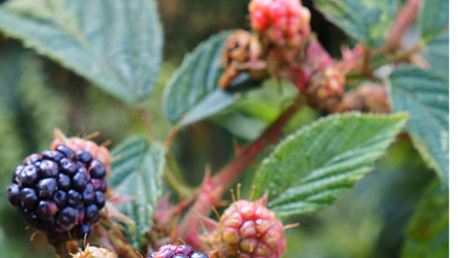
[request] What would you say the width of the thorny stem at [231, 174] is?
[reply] 3 mm
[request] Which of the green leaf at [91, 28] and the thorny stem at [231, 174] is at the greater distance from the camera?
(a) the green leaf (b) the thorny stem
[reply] a
